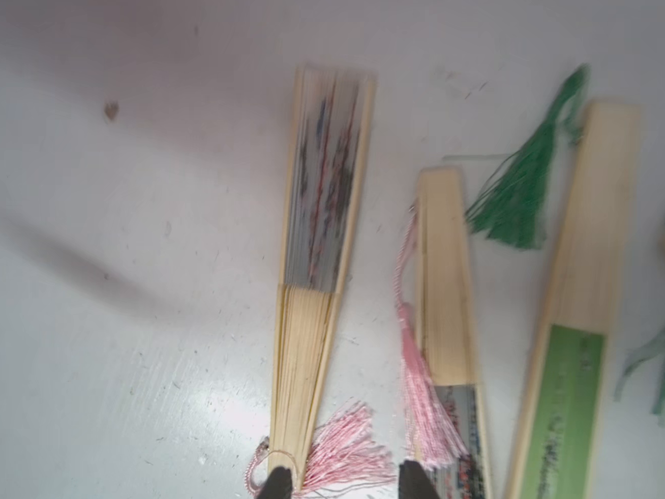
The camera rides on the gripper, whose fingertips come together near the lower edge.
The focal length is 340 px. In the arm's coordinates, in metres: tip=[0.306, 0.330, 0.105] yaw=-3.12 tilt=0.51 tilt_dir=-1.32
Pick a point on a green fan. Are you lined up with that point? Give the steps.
Green fan: at (572, 317)
Where the gripper would land: (336, 390)
Error right in the image: about 0.118 m
Error up in the image: about 0.037 m
Image right, in the arm's axes = (cos(yaw), sin(yaw)) = (cos(-3.12), sin(-3.12)) = (-1.000, -0.022)
Image up, in the arm's axes = (-sin(yaw), cos(yaw)) = (0.022, -1.000)
Move = error right * image right + error up * image up = 0.118 * (-1.000, -0.022) + 0.037 * (0.022, -1.000) = (-0.117, -0.040) m
Target = tip + move = (0.306, 0.330) + (-0.117, -0.040) = (0.189, 0.290) m
Distance to move = sqrt((-0.117)^2 + (-0.040)^2) = 0.124 m
Lined up (within 0.02 m)? 0.124 >= 0.02, so no
